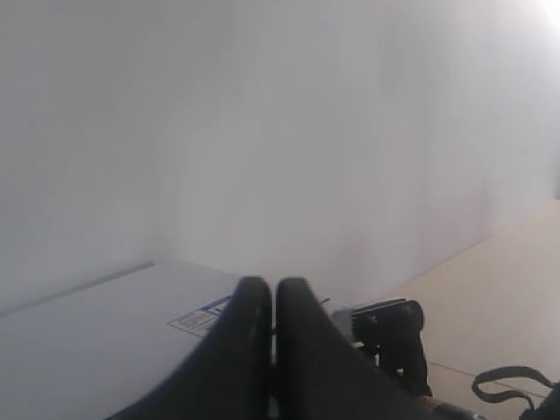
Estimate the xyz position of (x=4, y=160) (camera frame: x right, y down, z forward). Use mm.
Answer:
(-310, -56, 672)

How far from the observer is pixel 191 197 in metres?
0.885

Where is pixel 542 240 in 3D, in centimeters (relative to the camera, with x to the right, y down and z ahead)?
(74.5, 8.5, 171.0)

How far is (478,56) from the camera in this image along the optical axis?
1535 mm

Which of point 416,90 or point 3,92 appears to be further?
point 416,90

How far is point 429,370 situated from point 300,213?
0.349 m

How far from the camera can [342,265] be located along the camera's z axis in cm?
121.3

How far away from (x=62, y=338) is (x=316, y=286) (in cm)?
61.4

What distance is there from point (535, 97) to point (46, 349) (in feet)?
5.659

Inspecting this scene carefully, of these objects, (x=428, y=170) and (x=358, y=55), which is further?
(x=428, y=170)

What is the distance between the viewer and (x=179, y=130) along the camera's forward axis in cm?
84.8

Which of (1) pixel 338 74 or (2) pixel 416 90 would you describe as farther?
(2) pixel 416 90

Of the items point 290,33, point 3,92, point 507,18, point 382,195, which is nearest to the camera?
point 3,92

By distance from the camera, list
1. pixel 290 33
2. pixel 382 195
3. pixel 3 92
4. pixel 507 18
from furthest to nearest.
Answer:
1. pixel 507 18
2. pixel 382 195
3. pixel 290 33
4. pixel 3 92

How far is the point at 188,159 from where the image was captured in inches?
34.25

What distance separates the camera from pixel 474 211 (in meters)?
1.658

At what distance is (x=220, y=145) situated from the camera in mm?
912

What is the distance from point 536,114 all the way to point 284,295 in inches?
79.32

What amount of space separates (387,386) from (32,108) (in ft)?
2.279

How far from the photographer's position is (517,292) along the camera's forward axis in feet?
4.438

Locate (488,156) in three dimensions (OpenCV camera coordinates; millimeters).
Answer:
(581, -149, 1669)

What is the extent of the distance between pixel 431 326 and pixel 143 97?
743 millimetres

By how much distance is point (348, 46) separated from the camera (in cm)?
112.0
